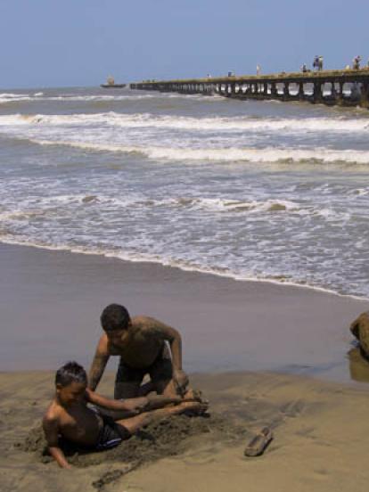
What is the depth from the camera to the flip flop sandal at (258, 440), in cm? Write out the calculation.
Opposite edges: (270, 428), (248, 457)
Physical span across the view ≈ 18.5 cm
Apparent span = √((270 − 248)² + (457 − 428)²) = 36 px
Focal length ≈ 810 px
Depth = focal length × physical span / apparent span = 810 × 18.5 / 36 = 416.2 cm
